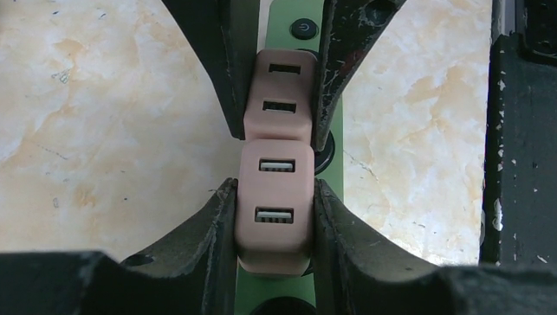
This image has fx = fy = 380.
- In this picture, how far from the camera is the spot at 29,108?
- 22.4 cm
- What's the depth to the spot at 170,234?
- 9.2 cm
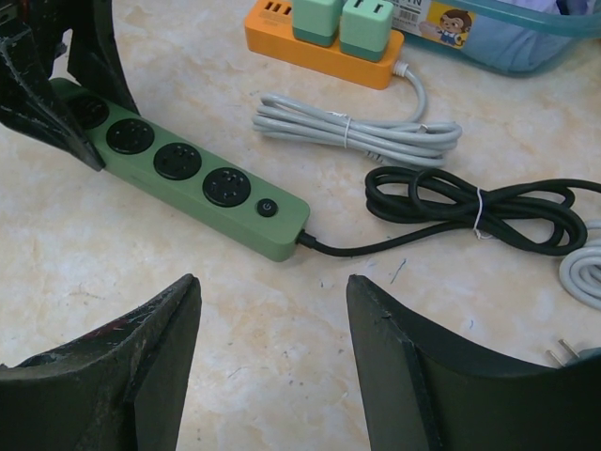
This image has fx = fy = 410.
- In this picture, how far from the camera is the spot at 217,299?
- 32.4 cm
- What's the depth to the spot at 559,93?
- 39.3 cm
